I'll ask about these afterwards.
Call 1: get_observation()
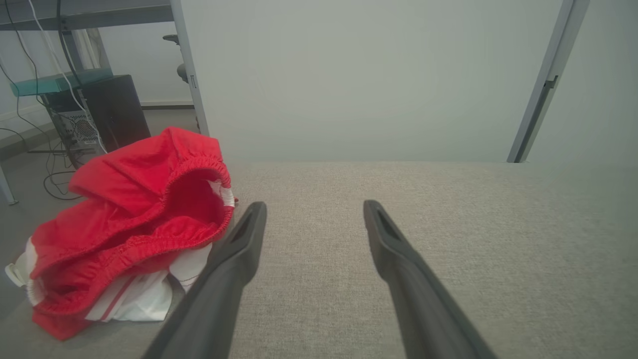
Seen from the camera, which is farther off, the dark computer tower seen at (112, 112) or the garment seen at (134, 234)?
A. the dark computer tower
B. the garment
A. the dark computer tower
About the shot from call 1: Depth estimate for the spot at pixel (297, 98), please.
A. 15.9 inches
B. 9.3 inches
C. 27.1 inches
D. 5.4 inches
C. 27.1 inches
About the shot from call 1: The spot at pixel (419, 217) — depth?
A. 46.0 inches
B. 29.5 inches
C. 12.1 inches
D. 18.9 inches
C. 12.1 inches
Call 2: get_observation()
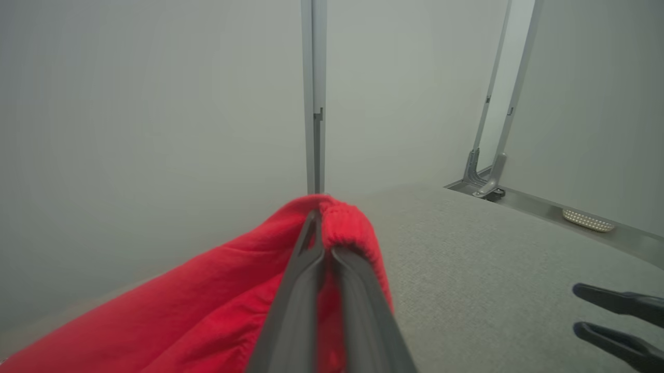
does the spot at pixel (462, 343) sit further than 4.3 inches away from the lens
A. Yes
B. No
A. Yes
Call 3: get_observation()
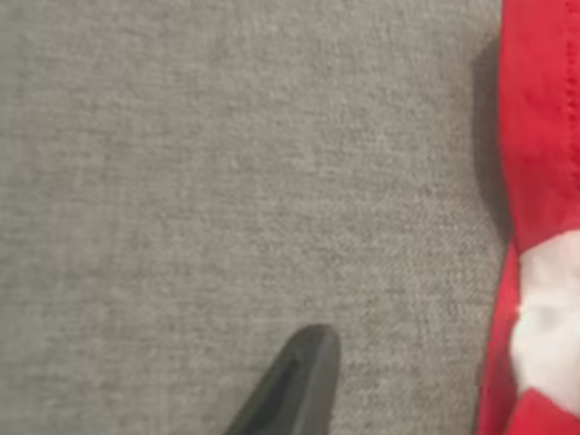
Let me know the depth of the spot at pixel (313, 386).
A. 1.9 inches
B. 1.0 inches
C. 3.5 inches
C. 3.5 inches
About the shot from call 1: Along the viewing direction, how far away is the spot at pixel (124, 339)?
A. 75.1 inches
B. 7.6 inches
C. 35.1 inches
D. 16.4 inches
B. 7.6 inches
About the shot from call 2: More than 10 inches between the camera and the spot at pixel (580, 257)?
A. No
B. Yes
B. Yes
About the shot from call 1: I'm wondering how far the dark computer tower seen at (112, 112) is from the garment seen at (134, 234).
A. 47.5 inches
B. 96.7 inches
A. 47.5 inches
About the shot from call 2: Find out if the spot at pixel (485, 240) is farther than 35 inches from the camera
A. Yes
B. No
B. No
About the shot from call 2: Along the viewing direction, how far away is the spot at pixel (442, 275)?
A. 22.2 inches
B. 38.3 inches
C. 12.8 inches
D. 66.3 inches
C. 12.8 inches
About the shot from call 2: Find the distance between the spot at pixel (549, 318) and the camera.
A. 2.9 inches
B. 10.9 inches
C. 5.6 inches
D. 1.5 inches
B. 10.9 inches
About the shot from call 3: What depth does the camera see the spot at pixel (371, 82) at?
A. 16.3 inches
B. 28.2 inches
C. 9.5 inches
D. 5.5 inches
D. 5.5 inches
